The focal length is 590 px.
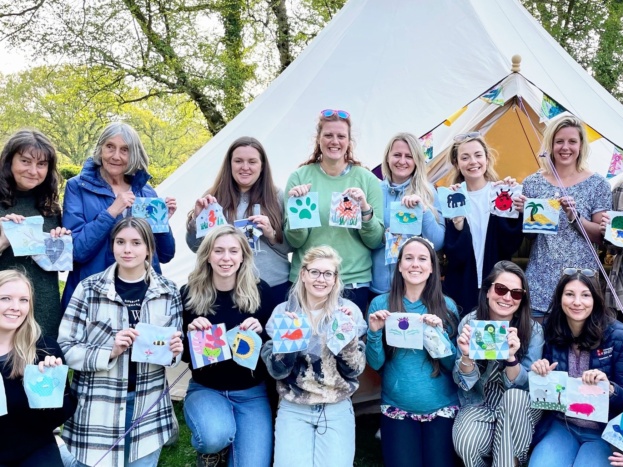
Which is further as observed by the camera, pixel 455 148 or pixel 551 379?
pixel 455 148

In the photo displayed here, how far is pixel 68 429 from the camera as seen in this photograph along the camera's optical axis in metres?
3.03

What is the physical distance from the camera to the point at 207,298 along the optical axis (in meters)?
3.07

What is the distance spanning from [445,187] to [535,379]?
112 cm

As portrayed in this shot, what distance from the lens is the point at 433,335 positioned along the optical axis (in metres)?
2.85

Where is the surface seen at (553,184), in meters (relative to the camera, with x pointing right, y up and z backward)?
(1.33, 0.27, -3.15)

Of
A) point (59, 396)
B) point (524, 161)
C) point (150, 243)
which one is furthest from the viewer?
point (524, 161)

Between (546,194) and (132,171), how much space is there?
7.49 ft

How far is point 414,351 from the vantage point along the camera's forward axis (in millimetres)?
3009

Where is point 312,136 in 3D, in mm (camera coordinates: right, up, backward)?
(10, 771, -4682)

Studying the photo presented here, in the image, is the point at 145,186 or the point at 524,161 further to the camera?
the point at 524,161

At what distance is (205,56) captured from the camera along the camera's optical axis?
11178 millimetres

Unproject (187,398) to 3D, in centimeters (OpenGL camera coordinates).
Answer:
(-65, -87, -316)

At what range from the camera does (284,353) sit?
2908 mm

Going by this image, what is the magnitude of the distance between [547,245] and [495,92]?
4.10 feet

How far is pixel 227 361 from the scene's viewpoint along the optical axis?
3.11 meters

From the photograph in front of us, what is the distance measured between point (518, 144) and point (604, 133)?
2.67ft

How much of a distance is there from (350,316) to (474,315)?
63 cm

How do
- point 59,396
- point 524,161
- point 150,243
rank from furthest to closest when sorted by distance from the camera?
point 524,161, point 150,243, point 59,396

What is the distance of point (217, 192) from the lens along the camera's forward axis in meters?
3.41

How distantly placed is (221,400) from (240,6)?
10186mm

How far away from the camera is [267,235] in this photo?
3351 mm
